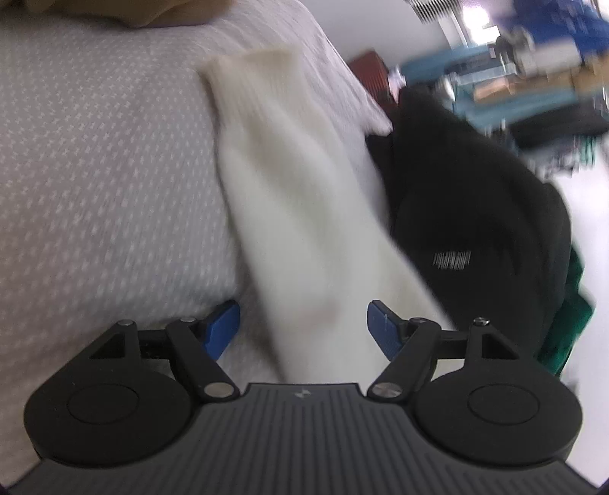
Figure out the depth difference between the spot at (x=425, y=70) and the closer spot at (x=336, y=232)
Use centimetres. 130.0
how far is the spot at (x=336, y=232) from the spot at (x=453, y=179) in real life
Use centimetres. 14.9
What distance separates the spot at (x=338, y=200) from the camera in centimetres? 20.0
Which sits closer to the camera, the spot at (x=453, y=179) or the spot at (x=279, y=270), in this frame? spot at (x=279, y=270)
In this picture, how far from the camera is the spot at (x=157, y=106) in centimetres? 13.4
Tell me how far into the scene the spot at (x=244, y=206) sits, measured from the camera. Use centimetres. 16.3
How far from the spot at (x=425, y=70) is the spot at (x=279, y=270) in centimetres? 192.1
